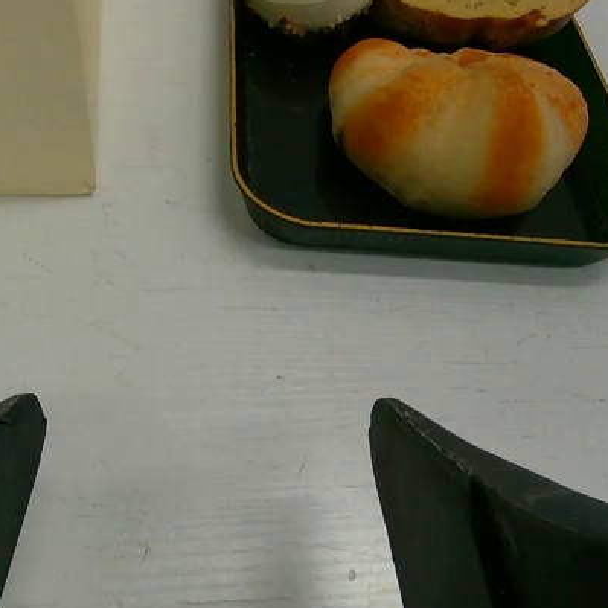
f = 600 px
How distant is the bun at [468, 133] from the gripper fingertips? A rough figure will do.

15 cm

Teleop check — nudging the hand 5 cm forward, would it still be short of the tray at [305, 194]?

yes

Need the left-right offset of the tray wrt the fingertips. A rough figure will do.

right by 4 cm

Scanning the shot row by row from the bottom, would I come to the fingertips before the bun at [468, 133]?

yes

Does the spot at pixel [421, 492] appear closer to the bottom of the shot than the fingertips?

yes

